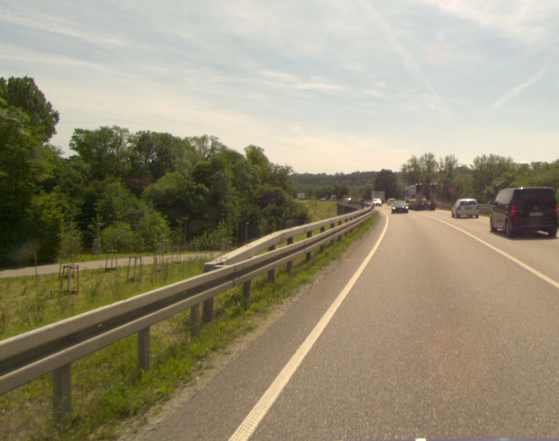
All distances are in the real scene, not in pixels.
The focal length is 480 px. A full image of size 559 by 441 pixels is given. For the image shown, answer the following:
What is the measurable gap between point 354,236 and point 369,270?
933cm

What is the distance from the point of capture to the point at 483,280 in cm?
874

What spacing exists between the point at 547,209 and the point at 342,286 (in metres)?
8.93

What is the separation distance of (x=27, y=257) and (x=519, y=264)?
55020mm

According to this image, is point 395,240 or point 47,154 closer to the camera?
point 395,240

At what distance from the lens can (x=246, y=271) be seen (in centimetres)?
702

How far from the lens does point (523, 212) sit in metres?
14.3

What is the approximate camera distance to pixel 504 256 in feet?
39.1

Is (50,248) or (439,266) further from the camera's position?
(50,248)

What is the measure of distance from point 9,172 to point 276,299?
2257 inches

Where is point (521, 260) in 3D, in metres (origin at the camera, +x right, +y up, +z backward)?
(6.18, -1.07, -10.95)

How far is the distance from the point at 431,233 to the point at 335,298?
47.1 feet

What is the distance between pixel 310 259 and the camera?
1246 centimetres

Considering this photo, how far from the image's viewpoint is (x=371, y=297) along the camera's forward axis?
8.15 meters

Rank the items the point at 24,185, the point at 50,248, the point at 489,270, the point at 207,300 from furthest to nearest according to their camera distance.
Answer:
1. the point at 50,248
2. the point at 24,185
3. the point at 489,270
4. the point at 207,300

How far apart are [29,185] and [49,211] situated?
117 inches

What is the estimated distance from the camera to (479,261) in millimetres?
11398

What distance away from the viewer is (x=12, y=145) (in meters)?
53.5

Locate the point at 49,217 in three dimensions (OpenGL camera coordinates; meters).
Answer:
(-20.82, 0.43, -56.35)

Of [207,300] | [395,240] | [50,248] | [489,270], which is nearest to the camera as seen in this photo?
[207,300]

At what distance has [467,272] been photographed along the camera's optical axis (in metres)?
9.85

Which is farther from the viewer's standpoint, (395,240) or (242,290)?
(395,240)

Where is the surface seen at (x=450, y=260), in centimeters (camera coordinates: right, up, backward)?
(458, -110, -1185)
